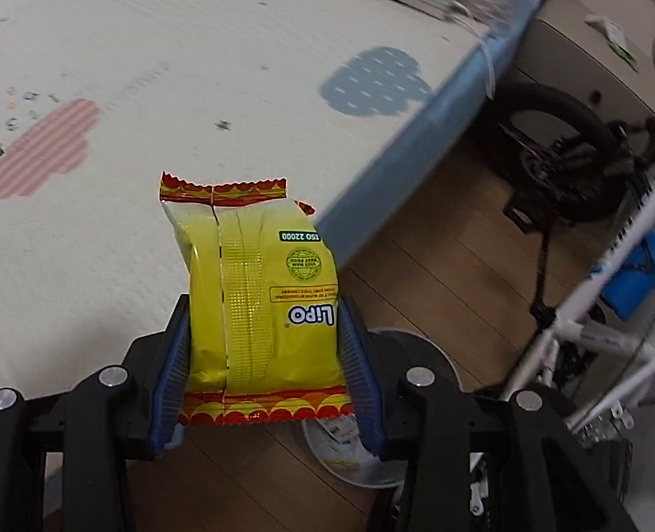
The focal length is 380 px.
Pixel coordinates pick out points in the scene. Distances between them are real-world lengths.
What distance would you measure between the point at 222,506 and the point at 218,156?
651 mm

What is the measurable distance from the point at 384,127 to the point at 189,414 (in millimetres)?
331

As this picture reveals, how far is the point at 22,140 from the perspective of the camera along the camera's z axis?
30.5 cm

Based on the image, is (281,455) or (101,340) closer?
(101,340)

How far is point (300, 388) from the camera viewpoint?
0.358 feet

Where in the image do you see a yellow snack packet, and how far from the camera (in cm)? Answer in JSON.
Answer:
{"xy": [260, 308], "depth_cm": 10.9}

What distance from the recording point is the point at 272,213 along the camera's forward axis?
121 mm

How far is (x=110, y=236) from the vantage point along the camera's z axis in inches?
11.08

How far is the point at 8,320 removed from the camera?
23.4 cm

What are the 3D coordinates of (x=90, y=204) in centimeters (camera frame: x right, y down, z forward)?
(-21.2, -5.0, 29.0)

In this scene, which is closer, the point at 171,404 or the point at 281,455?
the point at 171,404

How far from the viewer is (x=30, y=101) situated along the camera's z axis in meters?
0.326

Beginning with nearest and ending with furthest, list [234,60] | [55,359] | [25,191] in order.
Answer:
[55,359]
[25,191]
[234,60]

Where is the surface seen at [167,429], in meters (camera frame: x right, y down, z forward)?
(-0.033, 0.037, 0.072)

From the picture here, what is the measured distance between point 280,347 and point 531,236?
1016 millimetres

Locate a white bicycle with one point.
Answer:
(636, 257)

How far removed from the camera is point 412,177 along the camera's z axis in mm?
502

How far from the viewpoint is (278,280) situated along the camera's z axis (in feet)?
0.370

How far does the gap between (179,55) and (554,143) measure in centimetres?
85.6
